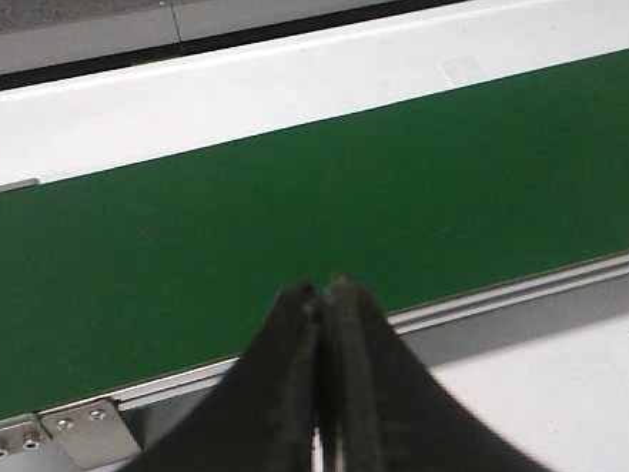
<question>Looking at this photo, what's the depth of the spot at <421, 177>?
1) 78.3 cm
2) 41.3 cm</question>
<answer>2</answer>
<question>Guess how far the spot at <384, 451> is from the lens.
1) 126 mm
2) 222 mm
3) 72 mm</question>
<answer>3</answer>
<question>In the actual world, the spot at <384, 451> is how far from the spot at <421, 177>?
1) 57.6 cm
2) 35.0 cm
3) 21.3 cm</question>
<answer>2</answer>
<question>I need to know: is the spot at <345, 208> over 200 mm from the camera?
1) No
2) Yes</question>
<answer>2</answer>
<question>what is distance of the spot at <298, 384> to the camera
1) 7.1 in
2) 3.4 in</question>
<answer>2</answer>
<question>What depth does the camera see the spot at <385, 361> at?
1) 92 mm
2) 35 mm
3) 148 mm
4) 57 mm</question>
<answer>1</answer>
